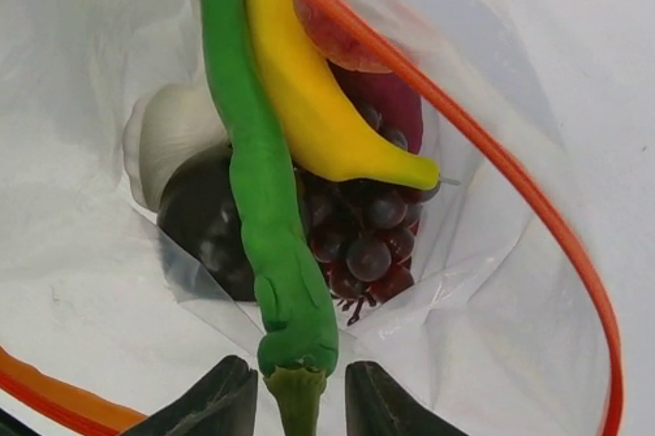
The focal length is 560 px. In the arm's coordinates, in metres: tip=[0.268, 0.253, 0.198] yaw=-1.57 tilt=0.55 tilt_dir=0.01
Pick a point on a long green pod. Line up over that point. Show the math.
Long green pod: at (298, 345)
Where the gripper would land: (299, 358)
Offset right in the image ≈ 0.000 m
Offset up in the image ≈ 0.002 m
Image right, in the arm's axes = (cos(yaw), sin(yaw)) = (cos(-1.57), sin(-1.57)) = (0.001, -1.000)
Image up, in the arm's axes = (-sin(yaw), cos(yaw)) = (1.000, 0.001)
Move = offset right · image right + offset up · image up = 0.000 · (0.001, -1.000) + 0.002 · (1.000, 0.001) = (0.002, 0.000) m
Target = tip + move = (0.268, 0.253) + (0.002, 0.000) = (0.270, 0.253) m
Length of the move = √(0.002² + 0.000²) = 0.002 m
Lined up already (within 0.02 m)? 0.002 < 0.02, so yes
